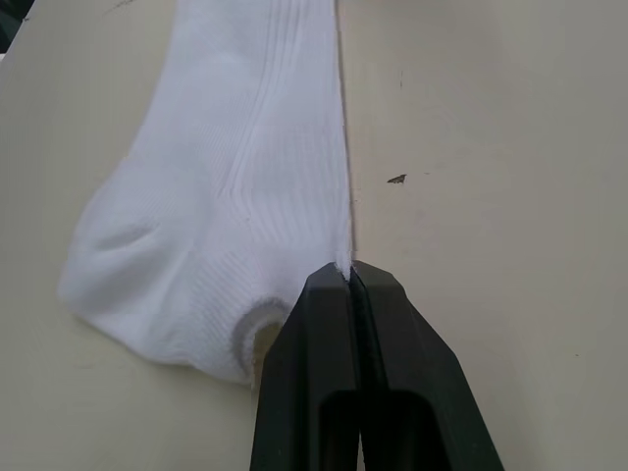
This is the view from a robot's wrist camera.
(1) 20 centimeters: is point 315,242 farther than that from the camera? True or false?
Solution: false
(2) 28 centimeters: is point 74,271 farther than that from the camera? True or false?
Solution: false
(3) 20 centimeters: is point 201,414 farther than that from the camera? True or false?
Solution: false
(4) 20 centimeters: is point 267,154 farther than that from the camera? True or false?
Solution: false
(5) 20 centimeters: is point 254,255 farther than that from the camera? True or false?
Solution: false
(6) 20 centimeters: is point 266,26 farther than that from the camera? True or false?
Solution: false
